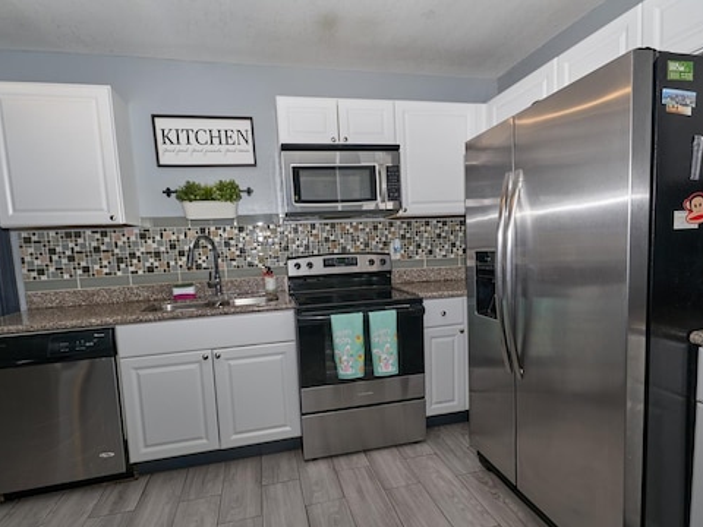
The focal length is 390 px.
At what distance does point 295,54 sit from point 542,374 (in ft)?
7.65

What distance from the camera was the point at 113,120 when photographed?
2.20 metres

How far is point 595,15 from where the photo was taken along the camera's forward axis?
2.21 m

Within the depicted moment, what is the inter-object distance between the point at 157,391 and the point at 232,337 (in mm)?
464

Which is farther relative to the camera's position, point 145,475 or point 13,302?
point 13,302

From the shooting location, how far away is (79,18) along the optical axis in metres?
2.07

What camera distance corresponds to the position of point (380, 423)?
7.31 feet

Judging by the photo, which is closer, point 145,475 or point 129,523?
point 129,523

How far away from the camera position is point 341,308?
2.15m

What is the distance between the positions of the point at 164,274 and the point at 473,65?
2.61 metres

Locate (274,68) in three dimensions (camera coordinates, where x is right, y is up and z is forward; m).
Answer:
(-0.52, 1.32, 2.70)

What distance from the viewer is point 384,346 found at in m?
2.19

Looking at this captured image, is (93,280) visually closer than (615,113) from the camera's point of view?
No

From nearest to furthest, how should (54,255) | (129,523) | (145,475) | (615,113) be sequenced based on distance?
(615,113)
(129,523)
(145,475)
(54,255)

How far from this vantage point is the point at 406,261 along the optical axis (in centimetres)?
297

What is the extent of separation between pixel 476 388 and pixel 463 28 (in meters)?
2.05

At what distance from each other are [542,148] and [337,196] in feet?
4.13

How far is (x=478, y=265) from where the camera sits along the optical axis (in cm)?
189

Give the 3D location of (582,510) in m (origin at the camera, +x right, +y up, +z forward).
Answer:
(0.82, -0.88, 1.37)

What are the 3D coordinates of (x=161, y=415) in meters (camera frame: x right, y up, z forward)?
(-1.00, -0.80, 2.02)

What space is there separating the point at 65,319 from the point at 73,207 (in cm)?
64

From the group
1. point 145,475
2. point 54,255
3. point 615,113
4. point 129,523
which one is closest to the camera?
point 615,113

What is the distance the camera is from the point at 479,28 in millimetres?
2352
